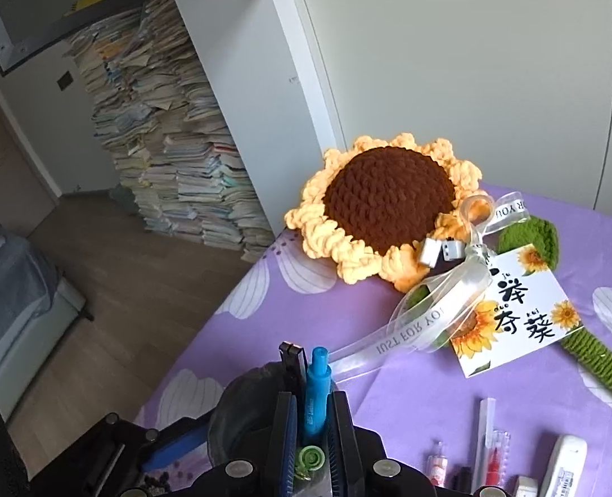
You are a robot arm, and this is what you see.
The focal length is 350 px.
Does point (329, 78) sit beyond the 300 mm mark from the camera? yes
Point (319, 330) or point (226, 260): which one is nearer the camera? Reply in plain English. Looking at point (319, 330) and point (226, 260), the camera sits closer to point (319, 330).
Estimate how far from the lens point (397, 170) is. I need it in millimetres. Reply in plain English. The image puts point (397, 170) at a depth of 311 mm.
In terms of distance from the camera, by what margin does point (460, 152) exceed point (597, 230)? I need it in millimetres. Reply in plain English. Along the optical axis, point (460, 152) is offset behind point (597, 230) by 297 mm.
